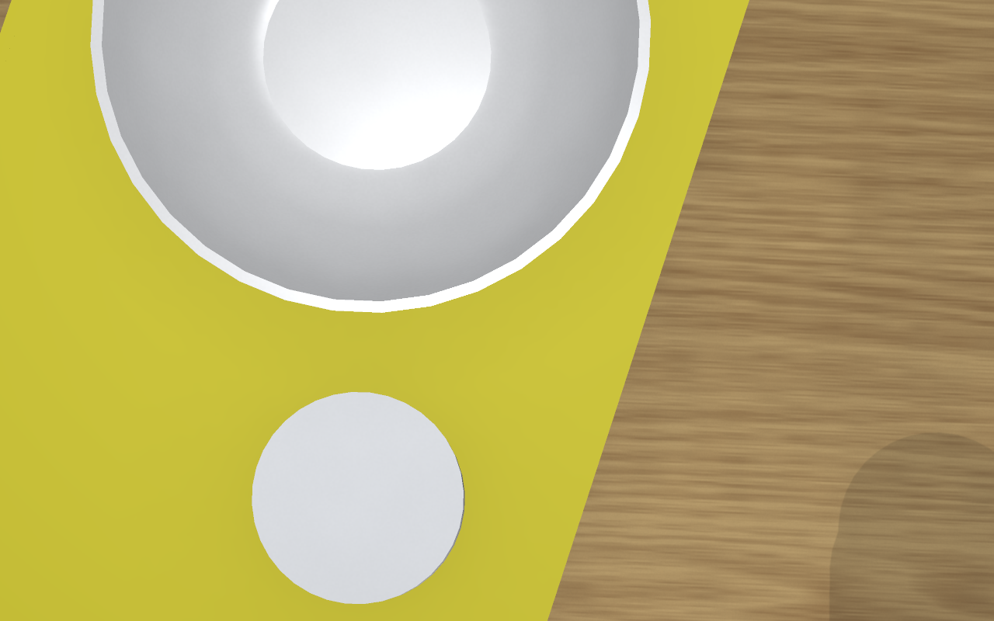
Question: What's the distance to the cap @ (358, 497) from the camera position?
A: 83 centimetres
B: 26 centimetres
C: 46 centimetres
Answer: A

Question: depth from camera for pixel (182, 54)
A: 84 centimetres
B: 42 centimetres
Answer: A

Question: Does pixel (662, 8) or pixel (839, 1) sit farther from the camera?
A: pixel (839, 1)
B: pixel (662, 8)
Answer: A

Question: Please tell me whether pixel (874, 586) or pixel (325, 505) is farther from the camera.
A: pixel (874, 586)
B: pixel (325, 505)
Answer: A

